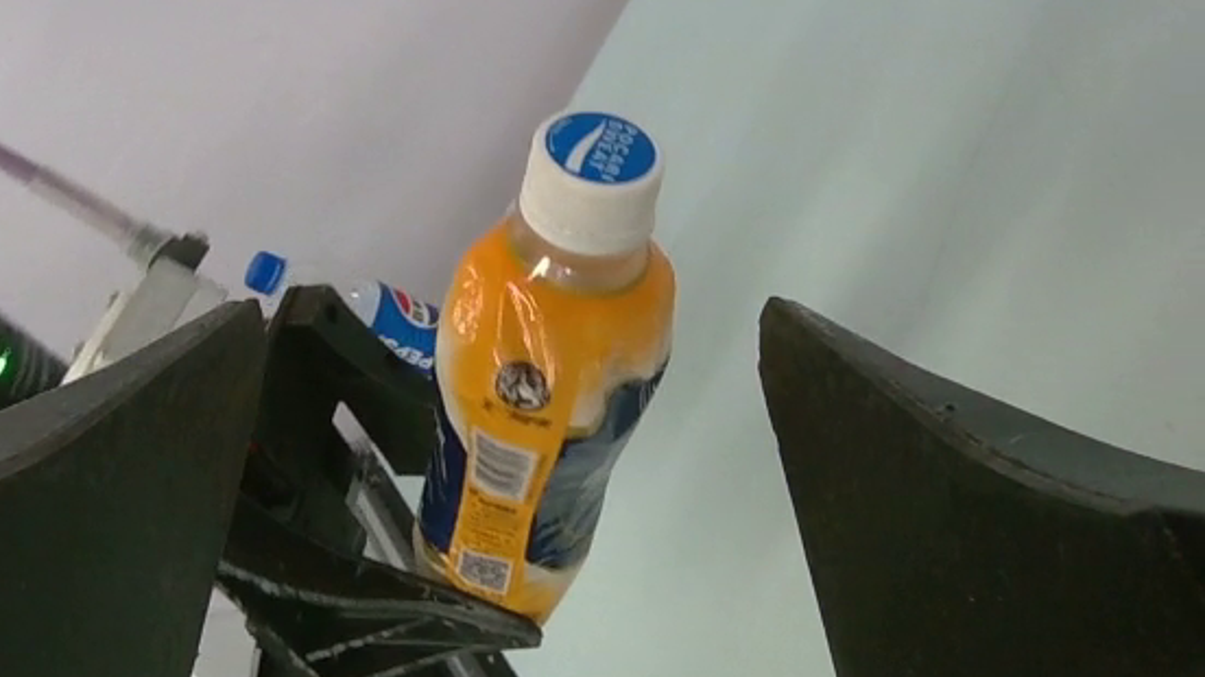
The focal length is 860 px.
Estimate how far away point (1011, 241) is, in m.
0.454
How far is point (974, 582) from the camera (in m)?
0.080
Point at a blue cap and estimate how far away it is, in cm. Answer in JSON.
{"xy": [267, 269], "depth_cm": 63.6}
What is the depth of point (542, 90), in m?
0.911
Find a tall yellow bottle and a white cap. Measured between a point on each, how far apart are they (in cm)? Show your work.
Tall yellow bottle: pixel (557, 309), depth ≈ 20.0 cm
White cap: pixel (590, 184), depth ≈ 18.3 cm
Difference in the image plane ≈ 2.9 cm
Depth difference = 20.0 - 18.3 = 1.7 cm
Distance = √(difference in the image plane² + depth difference²) = √(2.9² + 1.7²) = 3.4 cm
